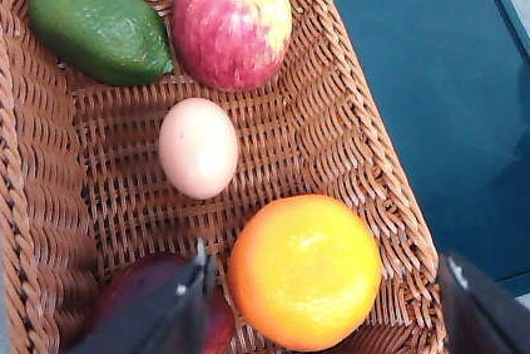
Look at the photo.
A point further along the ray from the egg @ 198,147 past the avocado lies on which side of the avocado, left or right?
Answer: Left.
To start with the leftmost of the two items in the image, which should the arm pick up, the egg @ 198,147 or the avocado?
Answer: The avocado.
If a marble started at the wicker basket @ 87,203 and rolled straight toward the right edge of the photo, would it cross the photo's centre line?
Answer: Yes.
